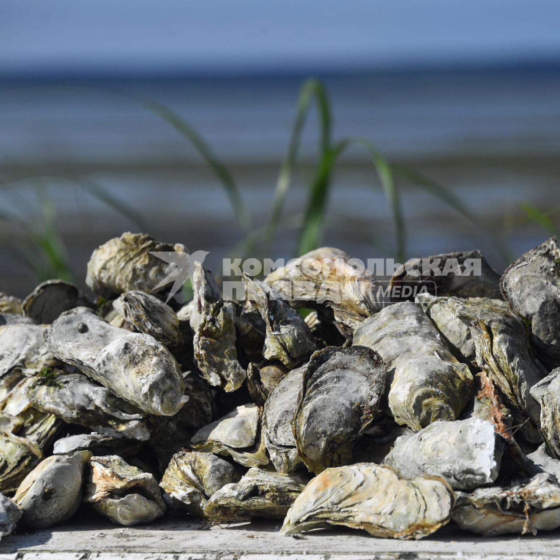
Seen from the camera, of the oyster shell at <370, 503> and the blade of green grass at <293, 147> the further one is the blade of green grass.
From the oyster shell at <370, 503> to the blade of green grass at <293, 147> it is 60 cm.
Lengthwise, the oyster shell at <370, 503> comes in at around 9 cm.
